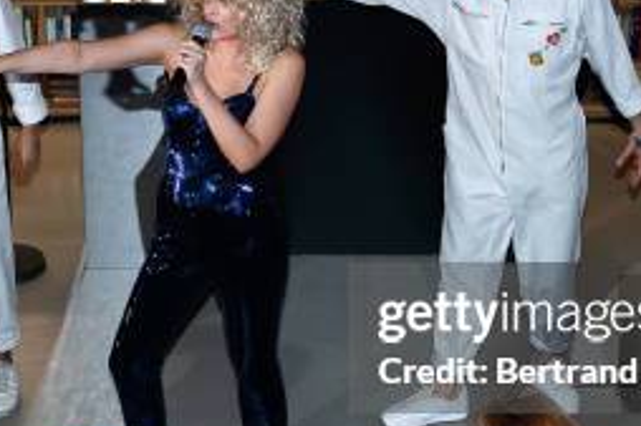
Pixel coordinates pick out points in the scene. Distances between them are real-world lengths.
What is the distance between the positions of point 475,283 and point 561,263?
252 mm

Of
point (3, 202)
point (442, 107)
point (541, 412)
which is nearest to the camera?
point (541, 412)

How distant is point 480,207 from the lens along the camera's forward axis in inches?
203

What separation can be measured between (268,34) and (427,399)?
1508 mm

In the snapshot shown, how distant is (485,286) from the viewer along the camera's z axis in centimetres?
529

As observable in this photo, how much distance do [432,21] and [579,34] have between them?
1.40 ft

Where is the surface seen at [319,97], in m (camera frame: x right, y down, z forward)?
(0.00, -0.39, 6.06)

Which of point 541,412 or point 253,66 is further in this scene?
point 253,66

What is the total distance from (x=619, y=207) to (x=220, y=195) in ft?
8.95

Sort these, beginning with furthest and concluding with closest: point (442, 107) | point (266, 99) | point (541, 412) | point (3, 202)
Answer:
point (442, 107) → point (3, 202) → point (266, 99) → point (541, 412)

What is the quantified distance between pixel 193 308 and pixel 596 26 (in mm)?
1391

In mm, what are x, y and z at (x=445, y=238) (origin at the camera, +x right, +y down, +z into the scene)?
(363, 73, 5298)

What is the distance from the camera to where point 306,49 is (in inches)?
237

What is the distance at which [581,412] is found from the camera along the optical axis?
5.43 metres

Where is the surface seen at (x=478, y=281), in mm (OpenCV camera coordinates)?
(456, 197, 5279)

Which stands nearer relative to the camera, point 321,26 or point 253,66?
point 253,66

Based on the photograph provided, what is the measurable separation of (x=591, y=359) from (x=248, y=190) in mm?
1756

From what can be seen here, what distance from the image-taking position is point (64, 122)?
7476mm

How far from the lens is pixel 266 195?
4.42m

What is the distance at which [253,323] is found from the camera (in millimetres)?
4491

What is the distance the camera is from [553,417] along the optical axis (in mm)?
3243

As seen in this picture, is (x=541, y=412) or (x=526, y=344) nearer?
(x=541, y=412)

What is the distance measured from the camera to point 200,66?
4327 millimetres
